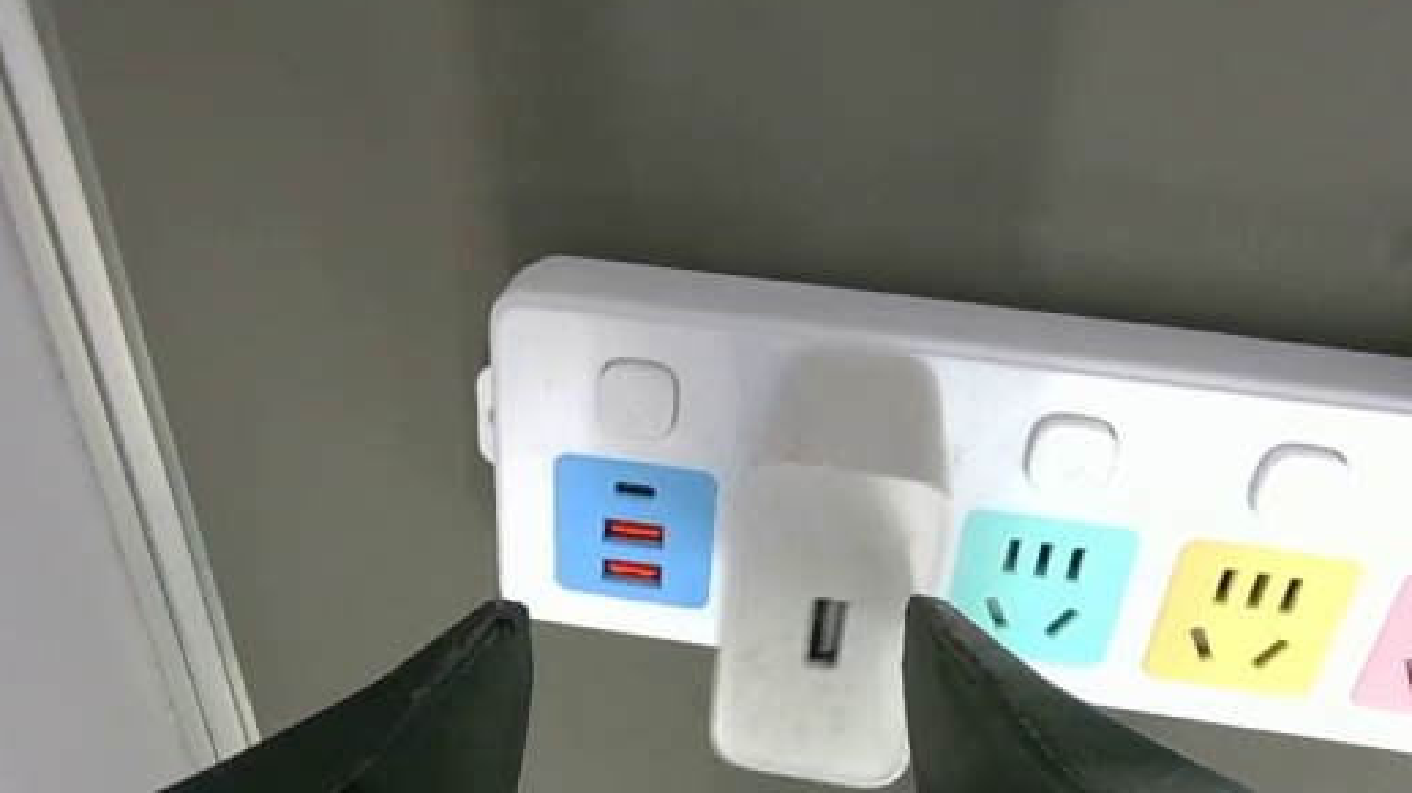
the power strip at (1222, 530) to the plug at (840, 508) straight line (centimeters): 10
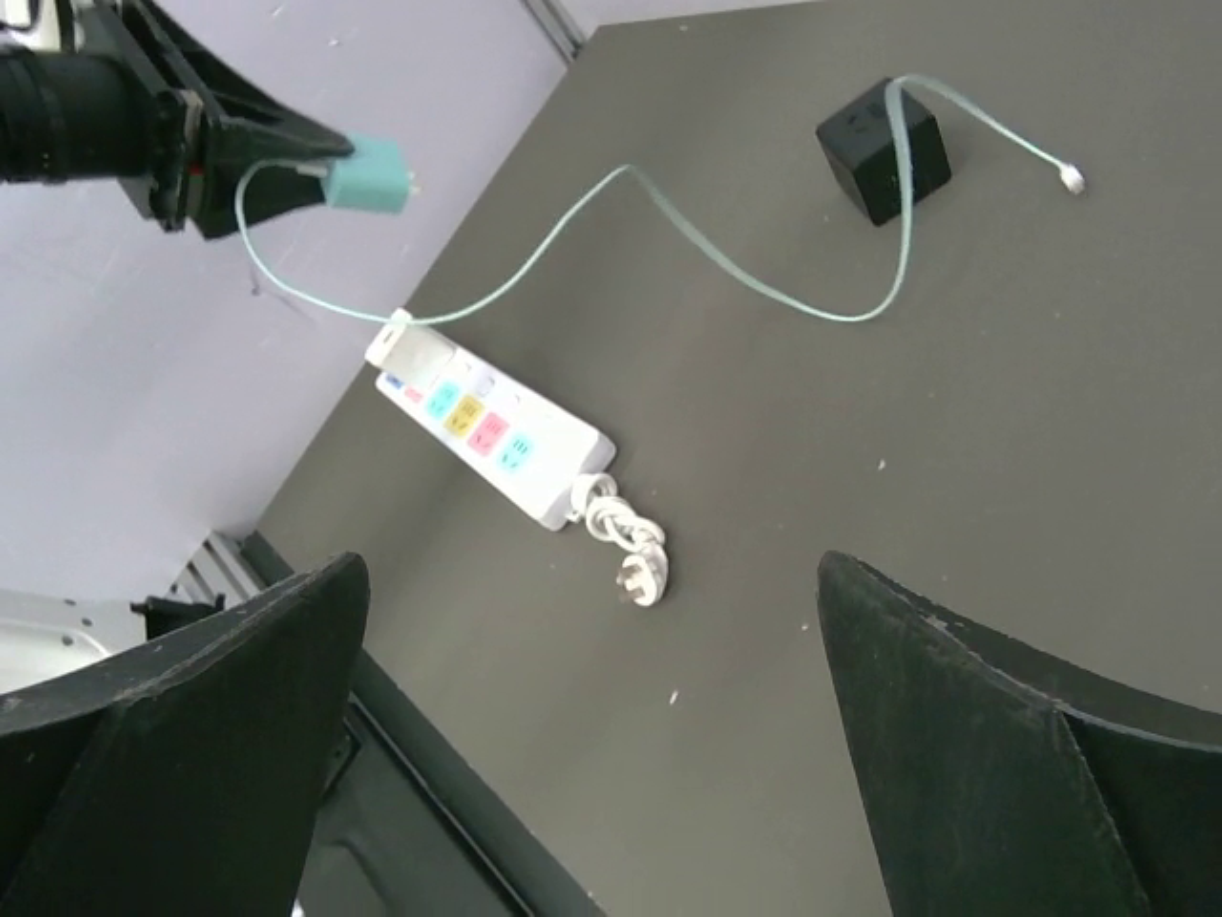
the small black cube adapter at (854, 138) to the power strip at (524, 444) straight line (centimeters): 32
